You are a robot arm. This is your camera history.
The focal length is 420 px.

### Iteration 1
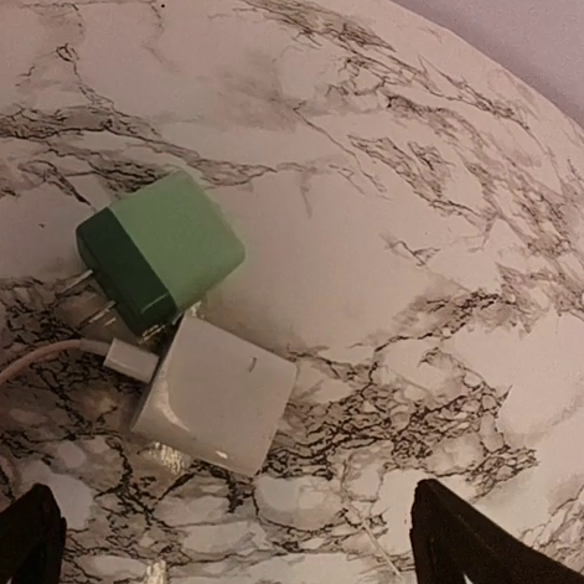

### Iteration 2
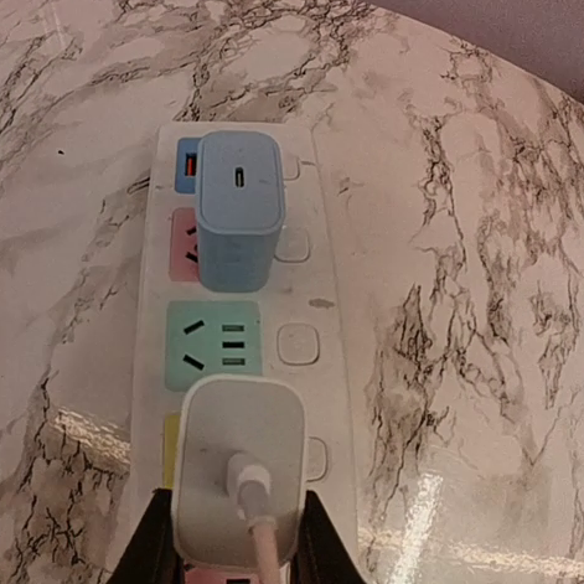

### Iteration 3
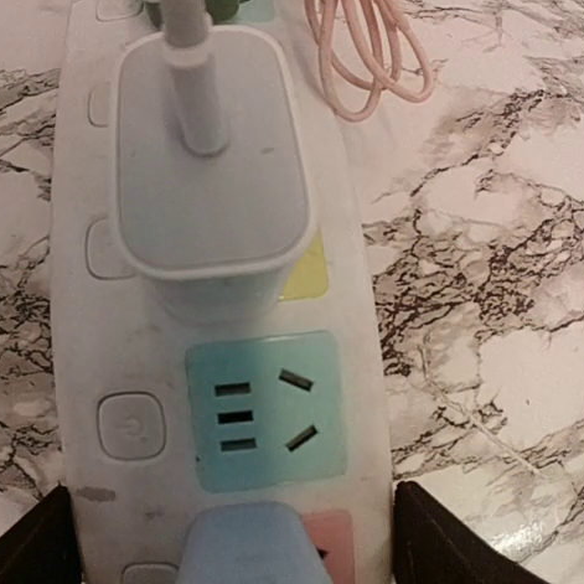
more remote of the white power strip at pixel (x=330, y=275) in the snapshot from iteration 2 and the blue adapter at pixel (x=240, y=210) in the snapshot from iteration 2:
white power strip
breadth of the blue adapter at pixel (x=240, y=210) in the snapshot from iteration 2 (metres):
0.027
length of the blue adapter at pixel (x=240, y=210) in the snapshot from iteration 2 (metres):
0.058
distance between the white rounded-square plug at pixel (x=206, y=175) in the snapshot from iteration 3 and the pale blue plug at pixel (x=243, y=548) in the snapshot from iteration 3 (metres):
0.064
